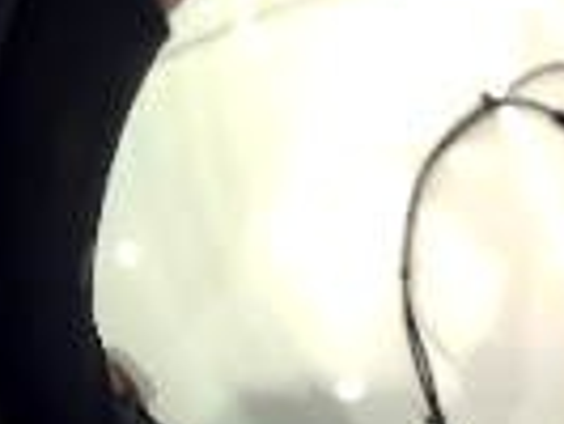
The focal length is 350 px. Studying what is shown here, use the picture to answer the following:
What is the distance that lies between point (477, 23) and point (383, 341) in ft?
0.918

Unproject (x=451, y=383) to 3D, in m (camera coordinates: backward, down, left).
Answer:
(-0.268, 0.156, -0.119)

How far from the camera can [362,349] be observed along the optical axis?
0.944 ft

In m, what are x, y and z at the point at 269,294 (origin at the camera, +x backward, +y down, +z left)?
(-0.316, 0.069, 0.017)

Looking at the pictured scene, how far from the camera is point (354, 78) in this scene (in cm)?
27.0

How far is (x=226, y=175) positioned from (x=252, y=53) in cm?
10.6

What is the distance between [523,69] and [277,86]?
0.212 meters

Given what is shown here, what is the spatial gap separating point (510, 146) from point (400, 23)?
0.140 metres

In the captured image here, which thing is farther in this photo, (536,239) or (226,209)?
(226,209)

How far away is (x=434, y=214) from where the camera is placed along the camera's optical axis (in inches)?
9.99

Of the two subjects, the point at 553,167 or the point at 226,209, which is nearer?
the point at 553,167

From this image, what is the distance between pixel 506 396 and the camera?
249mm

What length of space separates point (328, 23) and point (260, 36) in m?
0.066

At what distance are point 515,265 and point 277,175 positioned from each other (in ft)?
0.674

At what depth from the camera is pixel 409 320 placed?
264 millimetres

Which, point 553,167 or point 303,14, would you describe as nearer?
point 553,167

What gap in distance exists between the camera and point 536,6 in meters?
0.201

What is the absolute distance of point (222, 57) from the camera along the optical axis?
320mm

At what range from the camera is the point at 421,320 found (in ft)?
0.881

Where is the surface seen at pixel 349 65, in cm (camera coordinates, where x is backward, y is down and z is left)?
(-27.1, -11.7, -5.0)

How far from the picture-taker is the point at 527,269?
0.228 meters
